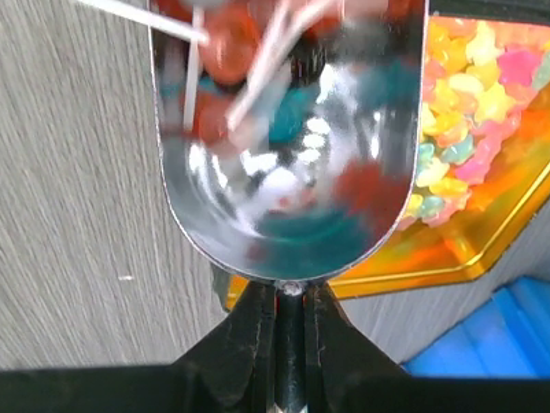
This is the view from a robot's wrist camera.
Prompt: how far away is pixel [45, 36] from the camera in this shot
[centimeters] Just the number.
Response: 19.9

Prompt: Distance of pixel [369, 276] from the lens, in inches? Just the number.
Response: 12.2

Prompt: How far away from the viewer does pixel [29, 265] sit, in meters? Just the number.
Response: 0.285

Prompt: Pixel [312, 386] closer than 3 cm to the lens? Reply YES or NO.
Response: NO.

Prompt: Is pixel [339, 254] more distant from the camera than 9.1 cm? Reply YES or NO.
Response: YES.

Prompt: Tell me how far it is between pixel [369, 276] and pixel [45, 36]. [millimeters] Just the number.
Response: 204

